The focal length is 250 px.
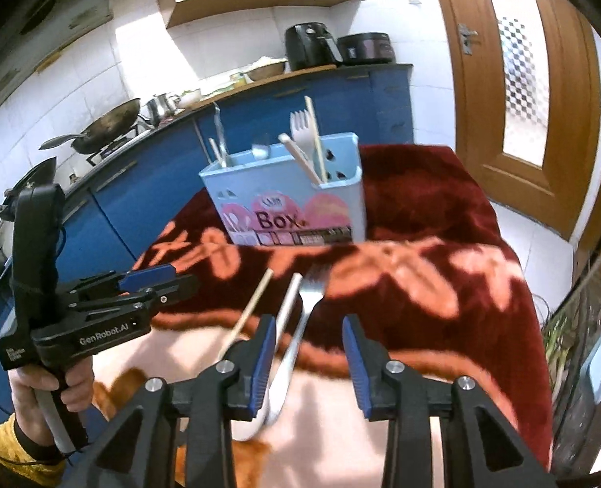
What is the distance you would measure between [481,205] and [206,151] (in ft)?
2.45

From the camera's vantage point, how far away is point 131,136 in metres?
0.72

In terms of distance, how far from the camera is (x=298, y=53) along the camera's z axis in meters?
0.94

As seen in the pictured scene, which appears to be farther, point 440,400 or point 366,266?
point 366,266

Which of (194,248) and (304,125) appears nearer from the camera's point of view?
(304,125)

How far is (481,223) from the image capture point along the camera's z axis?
0.804 feet

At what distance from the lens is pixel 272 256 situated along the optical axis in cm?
29.3

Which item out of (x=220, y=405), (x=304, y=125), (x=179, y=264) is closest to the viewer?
(x=220, y=405)

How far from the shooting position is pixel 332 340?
19.0 centimetres

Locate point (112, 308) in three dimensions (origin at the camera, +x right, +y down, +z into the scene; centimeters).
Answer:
(-11.4, 3.7, 11.1)

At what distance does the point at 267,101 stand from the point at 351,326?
33.47 inches

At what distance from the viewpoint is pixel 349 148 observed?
26.2cm

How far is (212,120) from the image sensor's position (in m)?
0.67

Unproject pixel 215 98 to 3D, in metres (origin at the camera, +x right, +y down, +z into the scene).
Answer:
(-0.260, -0.445, 0.615)

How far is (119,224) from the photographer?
1.990 ft

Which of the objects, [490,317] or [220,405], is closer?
[220,405]

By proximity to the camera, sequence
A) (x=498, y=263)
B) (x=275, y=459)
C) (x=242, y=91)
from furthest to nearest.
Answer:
1. (x=242, y=91)
2. (x=498, y=263)
3. (x=275, y=459)

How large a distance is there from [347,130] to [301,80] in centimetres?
33.4

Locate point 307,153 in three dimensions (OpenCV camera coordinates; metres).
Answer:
(0.008, -0.109, 0.279)

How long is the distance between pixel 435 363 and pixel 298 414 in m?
0.11

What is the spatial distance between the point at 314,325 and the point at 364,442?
0.360ft

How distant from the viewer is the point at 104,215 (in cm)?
56.4

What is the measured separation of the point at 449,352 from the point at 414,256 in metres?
0.11
